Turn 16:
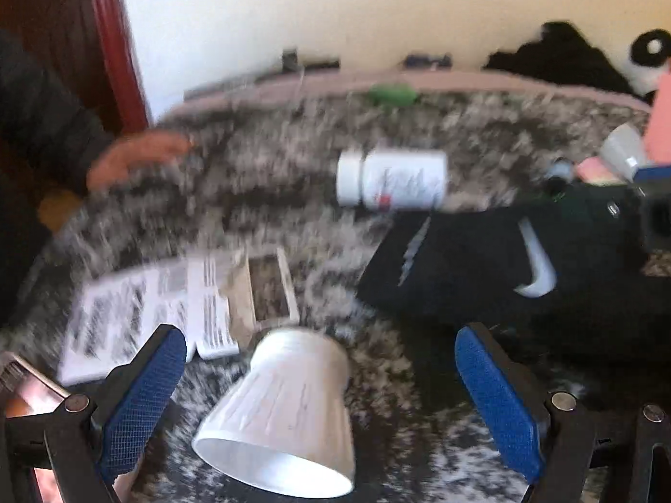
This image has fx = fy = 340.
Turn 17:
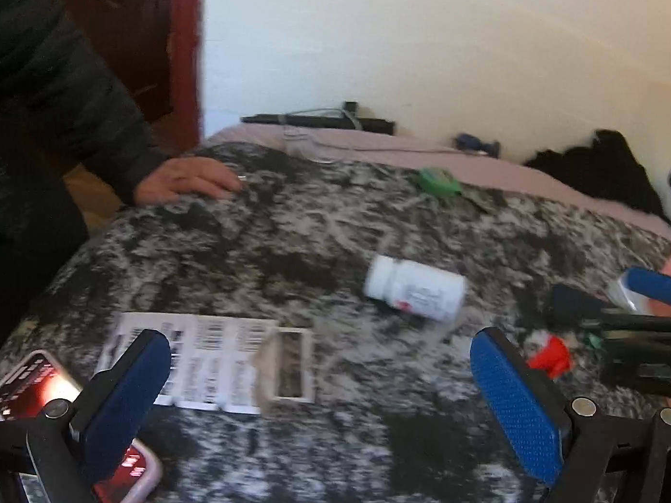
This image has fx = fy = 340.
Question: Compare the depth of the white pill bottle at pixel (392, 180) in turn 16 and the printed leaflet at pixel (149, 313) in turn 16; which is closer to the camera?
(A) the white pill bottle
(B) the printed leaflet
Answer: B

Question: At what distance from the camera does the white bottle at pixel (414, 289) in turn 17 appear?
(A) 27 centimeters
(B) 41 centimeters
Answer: A

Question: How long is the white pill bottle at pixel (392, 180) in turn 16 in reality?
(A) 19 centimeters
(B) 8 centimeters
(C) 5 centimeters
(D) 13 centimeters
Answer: B

